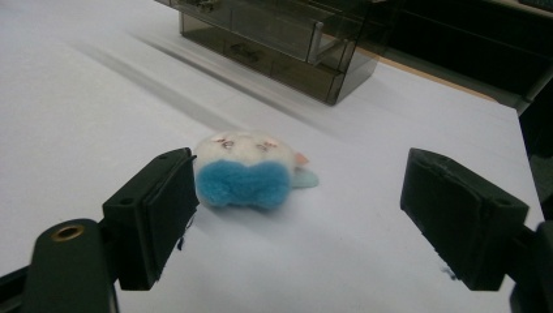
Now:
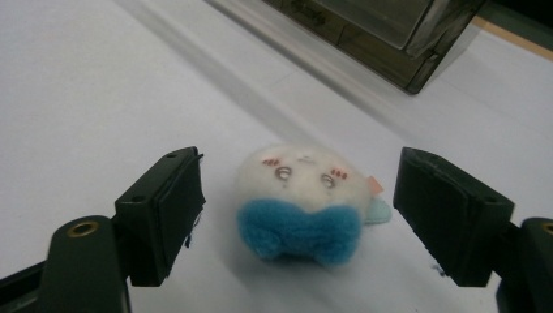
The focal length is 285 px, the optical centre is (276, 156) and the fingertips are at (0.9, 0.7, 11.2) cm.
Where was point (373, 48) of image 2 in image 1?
[297, 75]
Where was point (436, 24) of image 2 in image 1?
[329, 47]
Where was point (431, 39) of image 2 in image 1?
[323, 54]
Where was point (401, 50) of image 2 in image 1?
[304, 61]
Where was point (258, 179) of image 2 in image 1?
[210, 149]
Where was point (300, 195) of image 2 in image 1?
[241, 155]
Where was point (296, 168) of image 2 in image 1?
[237, 141]
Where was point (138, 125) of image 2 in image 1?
[110, 135]
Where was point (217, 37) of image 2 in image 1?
[172, 74]
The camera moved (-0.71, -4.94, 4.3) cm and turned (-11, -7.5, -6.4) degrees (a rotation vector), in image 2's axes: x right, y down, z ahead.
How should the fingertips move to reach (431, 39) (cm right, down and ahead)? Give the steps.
Match in image 1: (323, 54)
Lens distortion: small
With the camera's turn undone = (323, 54) rotated by (11, 7.5, 6.4) degrees = (385, -9)
Shift in y = -9 - 39 = -48 px
Pixels from centre = -9 - 156 = -165 px
Depth = (focal length · move down - pixels from centre · move ahead) / shift = (285 · (-4.94) - (-165) · 4.3) / (-48) = (-1407.9 - (-709.5)) / (-48) = -698.4 / (-48) = 14.5 cm
Right of the camera = (x - centre x) · depth / focal length = (431 - 276) · 14.5 / 285 = 7.9 cm
Down from the camera = (y - centre y) · depth / focal length = (39 - 156) · 14.5 / 285 = -6.0 cm
From the fingertips = (right, down, depth) - fingertips = (7.9, -6.0, 14.5) - (0.9, 0.7, 11.2) = (7.0, -6.7, 3.3) cm
Is that point where the fingertips would close? no
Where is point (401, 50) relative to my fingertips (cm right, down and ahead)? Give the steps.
Match in image 1: (304, 61)
Lens distortion: small
With the camera's turn undone = (304, 61) rotated by (11, 7.5, 6.4) degrees = (362, -2)
Shift in y = -2 - 50 = -52 px
Pixels from centre = -2 - 156 = -158 px
Depth = (focal length · move down - pixels from centre · move ahead) / shift = (285 · (-4.94) - (-158) · 4.3) / (-52) = (-1407.9 - (-679.4)) / (-52) = -728.5 / (-52) = 14.0 cm
Right of the camera = (x - centre x) · depth / focal length = (401 - 276) · 14.0 / 285 = 6.1 cm
Down from the camera = (y - centre y) · depth / focal length = (50 - 156) · 14.0 / 285 = -5.2 cm
From the fingertips = (right, down, depth) - fingertips = (6.1, -5.2, 14.0) - (0.9, 0.7, 11.2) = (5.2, -5.9, 2.8) cm
Is that point where the fingertips would close? no
